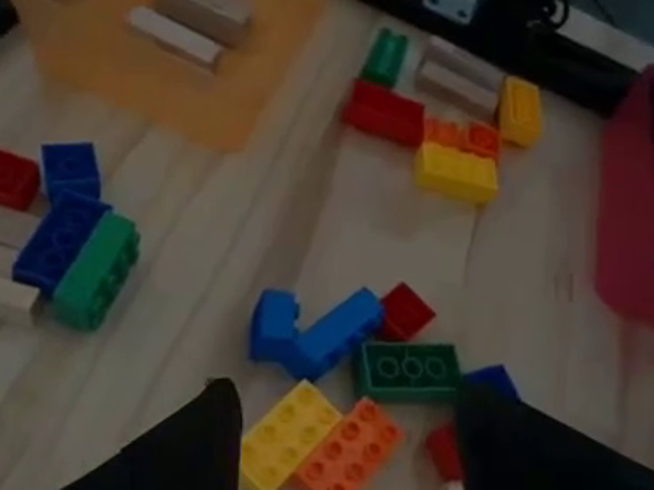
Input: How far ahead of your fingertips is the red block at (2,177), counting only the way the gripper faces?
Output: 25.1 cm
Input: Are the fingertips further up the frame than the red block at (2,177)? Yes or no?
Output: no
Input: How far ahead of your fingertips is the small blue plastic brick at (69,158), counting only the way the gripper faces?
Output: 27.3 cm
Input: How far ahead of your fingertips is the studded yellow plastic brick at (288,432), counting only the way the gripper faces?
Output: 17.5 cm
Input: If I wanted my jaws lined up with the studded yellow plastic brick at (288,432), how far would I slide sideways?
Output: left: 1.8 cm
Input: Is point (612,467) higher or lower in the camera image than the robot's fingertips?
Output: lower
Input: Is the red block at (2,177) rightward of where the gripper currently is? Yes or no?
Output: no
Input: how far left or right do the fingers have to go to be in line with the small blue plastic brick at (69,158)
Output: left: 15.7 cm
